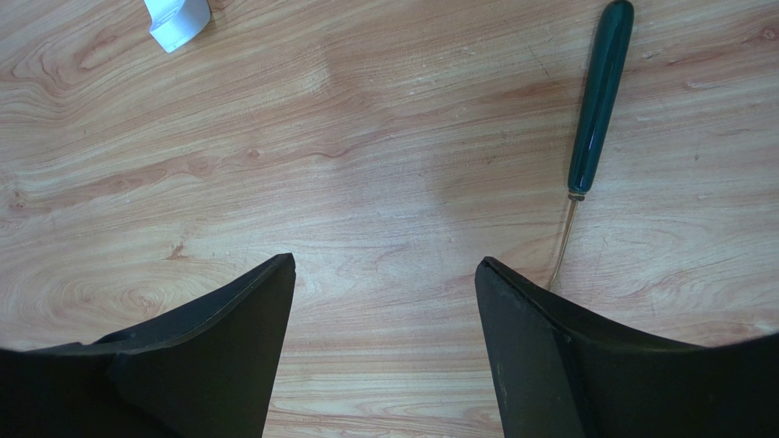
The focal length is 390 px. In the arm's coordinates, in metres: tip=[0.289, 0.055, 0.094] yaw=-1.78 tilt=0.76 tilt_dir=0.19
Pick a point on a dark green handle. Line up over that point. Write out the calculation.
Dark green handle: at (615, 26)
Spot straight below the gripper: (434, 222)
Gap right in the picture ≈ 0.081 m
Gap up in the picture ≈ 0.092 m
Picture right, in the arm's axes = (cos(yaw), sin(yaw)) = (cos(-1.78), sin(-1.78)) = (-0.208, -0.978)
Picture up, in the arm's axes = (-sin(yaw), cos(yaw)) = (0.978, -0.208)
Move = gap right × picture right + gap up × picture up = 0.081 × (-0.208, -0.978) + 0.092 × (0.978, -0.208) = (0.073, -0.098) m
Target = tip + move = (0.289, 0.055) + (0.073, -0.098) = (0.362, -0.043) m
Distance to move = √(0.073² + (-0.098)²) = 0.122 m
Lined up already (within 0.02 m)? 0.122 ≥ 0.02, so no
